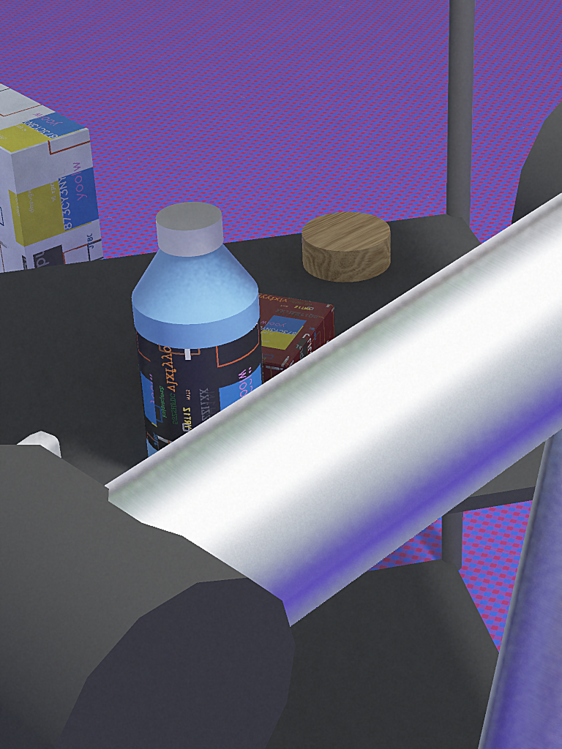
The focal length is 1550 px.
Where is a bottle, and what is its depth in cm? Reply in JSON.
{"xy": [194, 325], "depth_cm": 69.7}
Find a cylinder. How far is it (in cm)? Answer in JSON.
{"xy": [346, 246], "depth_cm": 90.9}
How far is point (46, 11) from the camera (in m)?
2.282
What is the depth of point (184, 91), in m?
1.980
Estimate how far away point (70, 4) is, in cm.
230.6
